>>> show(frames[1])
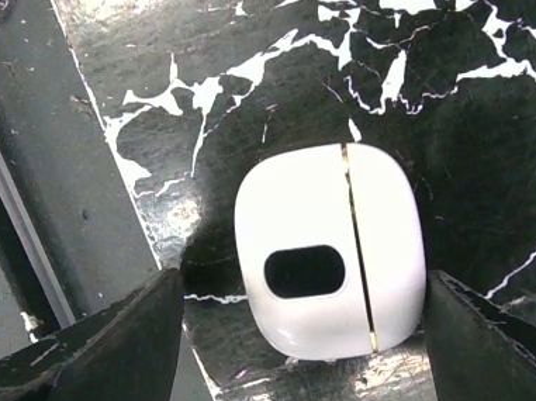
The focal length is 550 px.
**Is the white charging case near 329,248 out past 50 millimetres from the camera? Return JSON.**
{"result": true}

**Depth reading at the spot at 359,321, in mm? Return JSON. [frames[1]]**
{"result_mm": 134}

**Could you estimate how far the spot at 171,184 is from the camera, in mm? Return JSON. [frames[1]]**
{"result_mm": 153}

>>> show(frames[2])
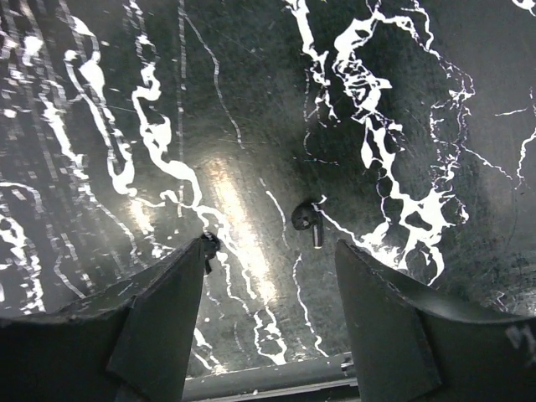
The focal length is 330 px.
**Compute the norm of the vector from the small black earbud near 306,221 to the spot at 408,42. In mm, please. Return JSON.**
{"result_mm": 121}

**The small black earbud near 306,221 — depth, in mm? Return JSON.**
{"result_mm": 217}

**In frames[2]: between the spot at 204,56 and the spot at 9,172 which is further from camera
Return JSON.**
{"result": "spot at 9,172"}

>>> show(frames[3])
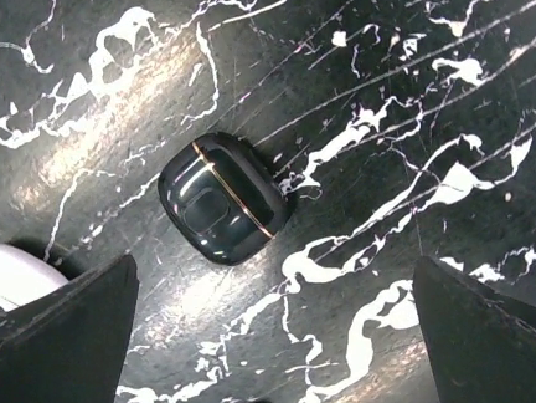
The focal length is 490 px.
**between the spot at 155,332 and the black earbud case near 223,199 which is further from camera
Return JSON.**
{"result": "spot at 155,332"}

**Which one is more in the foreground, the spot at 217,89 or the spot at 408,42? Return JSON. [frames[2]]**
{"result": "spot at 408,42"}

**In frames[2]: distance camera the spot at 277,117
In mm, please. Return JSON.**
{"result_mm": 209}

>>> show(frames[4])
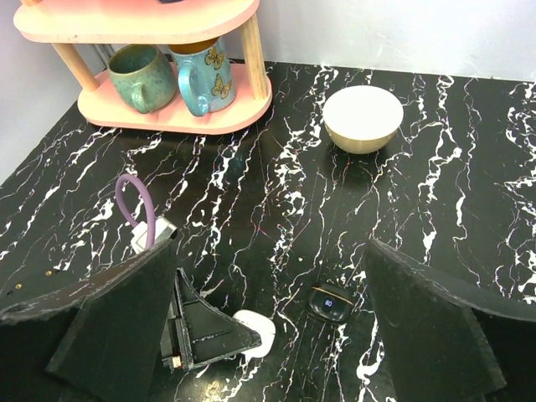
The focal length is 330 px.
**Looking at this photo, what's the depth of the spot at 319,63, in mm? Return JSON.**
{"result_mm": 655}

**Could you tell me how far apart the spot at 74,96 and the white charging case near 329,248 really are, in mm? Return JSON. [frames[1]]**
{"result_mm": 82}

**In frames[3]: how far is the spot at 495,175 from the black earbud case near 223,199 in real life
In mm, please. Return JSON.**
{"result_mm": 117}

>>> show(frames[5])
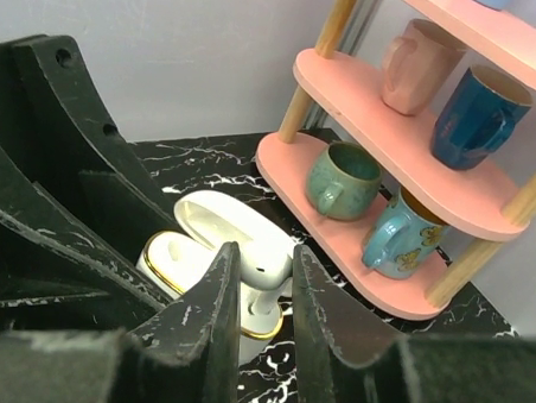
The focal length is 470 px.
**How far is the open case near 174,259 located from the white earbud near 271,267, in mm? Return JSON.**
{"result_mm": 33}

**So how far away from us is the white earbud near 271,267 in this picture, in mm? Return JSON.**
{"result_mm": 153}

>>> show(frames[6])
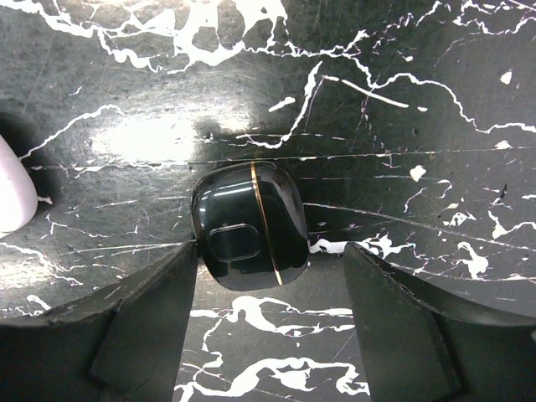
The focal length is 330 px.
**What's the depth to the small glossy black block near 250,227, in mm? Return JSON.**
{"result_mm": 125}

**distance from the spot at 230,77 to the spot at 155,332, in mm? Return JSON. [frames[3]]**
{"result_mm": 123}

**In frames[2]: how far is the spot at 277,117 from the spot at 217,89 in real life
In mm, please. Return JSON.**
{"result_mm": 43}

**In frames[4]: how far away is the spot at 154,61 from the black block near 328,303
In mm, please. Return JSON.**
{"result_mm": 459}

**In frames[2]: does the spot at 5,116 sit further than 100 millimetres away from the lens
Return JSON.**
{"result": true}

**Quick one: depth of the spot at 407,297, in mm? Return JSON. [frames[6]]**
{"result_mm": 82}

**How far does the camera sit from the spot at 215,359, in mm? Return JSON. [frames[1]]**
{"result_mm": 161}

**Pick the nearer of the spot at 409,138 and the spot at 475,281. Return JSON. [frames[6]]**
{"result": "spot at 409,138"}

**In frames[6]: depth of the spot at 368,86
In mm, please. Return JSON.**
{"result_mm": 130}

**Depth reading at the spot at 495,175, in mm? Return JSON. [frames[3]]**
{"result_mm": 207}

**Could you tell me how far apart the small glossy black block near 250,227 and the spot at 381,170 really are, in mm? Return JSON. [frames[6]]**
{"result_mm": 62}

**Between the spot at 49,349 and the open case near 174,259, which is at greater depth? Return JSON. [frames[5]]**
{"result": "open case near 174,259"}

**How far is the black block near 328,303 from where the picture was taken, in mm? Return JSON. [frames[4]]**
{"result_mm": 377}

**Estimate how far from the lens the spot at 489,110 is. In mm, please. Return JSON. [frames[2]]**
{"result_mm": 185}

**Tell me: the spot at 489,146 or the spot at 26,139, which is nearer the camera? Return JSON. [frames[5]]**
{"result": "spot at 26,139"}

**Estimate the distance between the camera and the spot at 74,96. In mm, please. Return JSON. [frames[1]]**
{"result_mm": 155}

